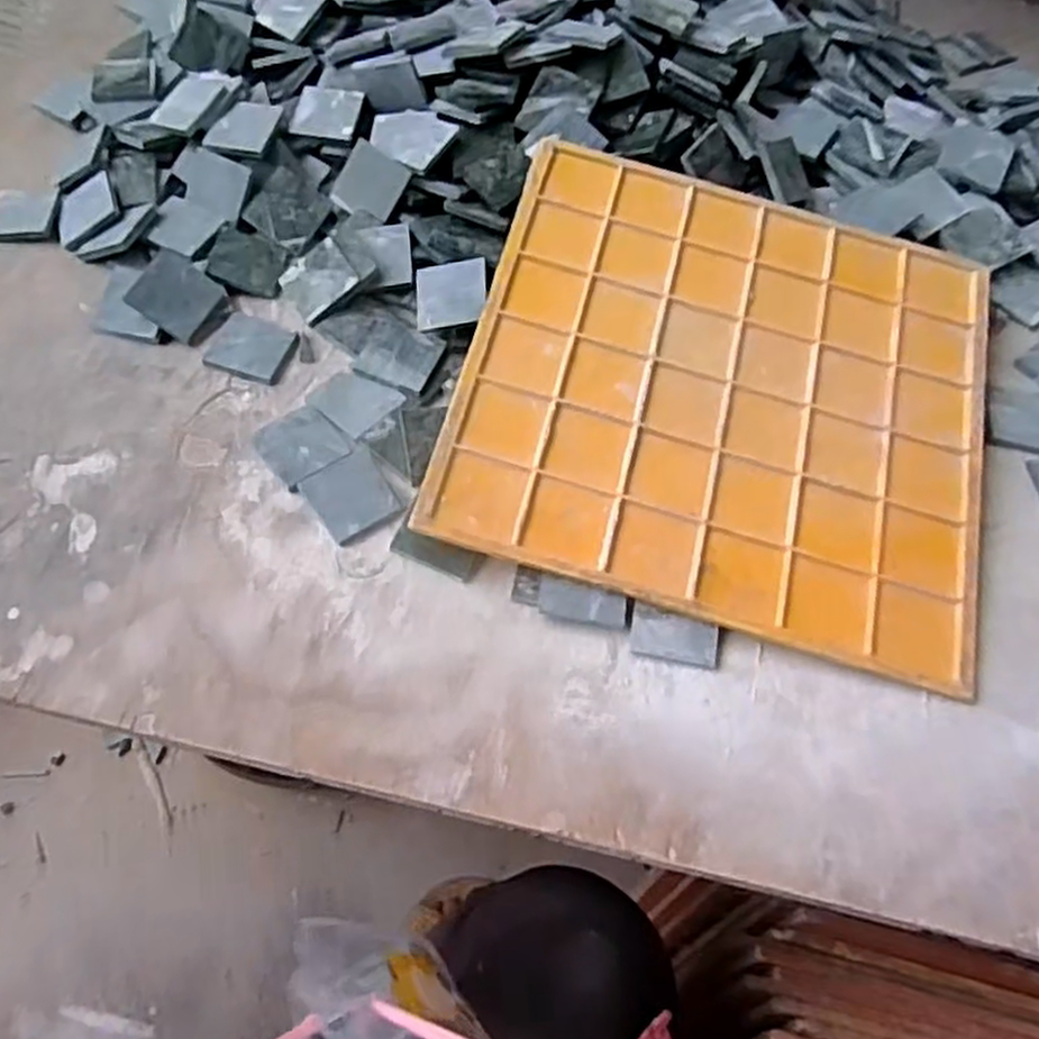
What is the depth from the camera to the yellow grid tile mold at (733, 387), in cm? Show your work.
Edges: (475, 329), (984, 486)
Actual size across the view ≈ 33.4 cm
Size in the image = √((984 − 475)² + (486 − 329)²) = 533 px
Focal length ≈ 850 px
Depth = focal length × actual size ÷ size in the image = 850 × 33.4 ÷ 533 = 53.3 cm
